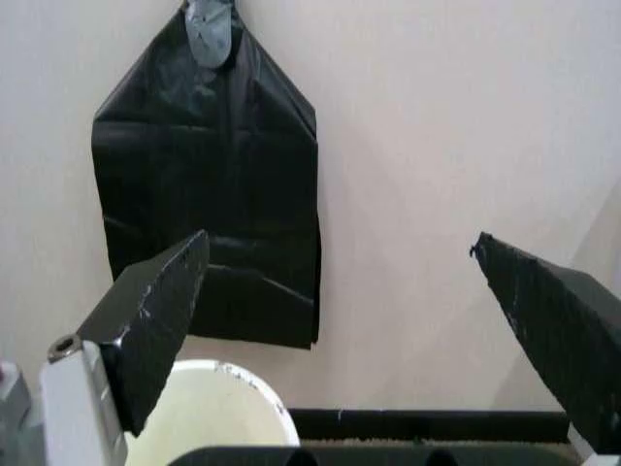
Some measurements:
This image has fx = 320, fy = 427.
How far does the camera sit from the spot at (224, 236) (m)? 0.438 metres
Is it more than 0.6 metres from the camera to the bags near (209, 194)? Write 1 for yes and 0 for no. 0
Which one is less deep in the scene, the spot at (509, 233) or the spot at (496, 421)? the spot at (509, 233)
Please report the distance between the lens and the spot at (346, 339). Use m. 0.563 metres
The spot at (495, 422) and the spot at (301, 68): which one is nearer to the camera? the spot at (301, 68)
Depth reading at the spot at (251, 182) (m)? 0.422 metres
